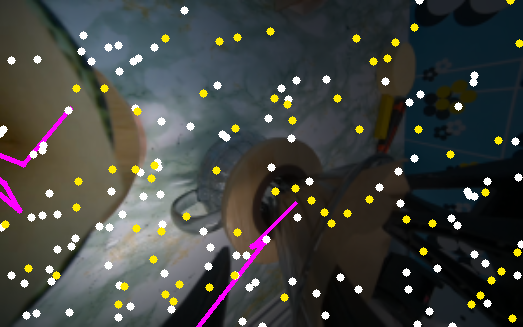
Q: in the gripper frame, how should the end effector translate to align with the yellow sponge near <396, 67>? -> 25.2 cm right / 6.2 cm up.
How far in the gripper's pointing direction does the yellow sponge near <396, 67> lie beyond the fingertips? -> 33.4 cm.
